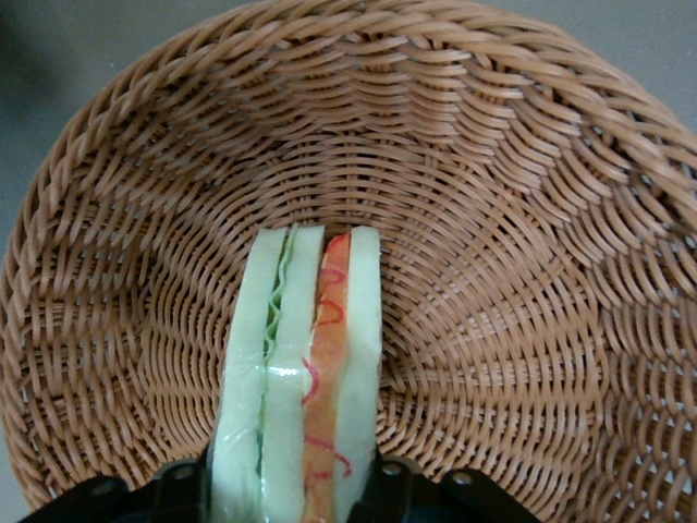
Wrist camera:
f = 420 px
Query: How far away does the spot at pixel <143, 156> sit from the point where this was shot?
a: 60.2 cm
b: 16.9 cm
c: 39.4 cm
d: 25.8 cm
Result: b
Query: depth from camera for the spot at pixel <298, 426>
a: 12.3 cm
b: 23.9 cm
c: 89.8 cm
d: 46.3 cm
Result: a
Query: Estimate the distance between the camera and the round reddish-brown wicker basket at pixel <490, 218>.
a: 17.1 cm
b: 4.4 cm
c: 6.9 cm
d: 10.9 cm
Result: a
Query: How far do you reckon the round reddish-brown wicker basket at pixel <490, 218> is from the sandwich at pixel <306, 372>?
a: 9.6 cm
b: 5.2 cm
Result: a
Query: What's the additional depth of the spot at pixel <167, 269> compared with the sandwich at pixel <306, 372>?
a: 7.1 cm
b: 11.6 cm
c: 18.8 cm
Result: a
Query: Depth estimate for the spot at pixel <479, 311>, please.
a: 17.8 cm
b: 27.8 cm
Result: a
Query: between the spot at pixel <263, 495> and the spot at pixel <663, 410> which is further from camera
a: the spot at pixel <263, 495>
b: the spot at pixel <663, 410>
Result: b
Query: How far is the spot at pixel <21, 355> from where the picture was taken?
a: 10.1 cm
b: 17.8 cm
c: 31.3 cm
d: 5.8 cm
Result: b
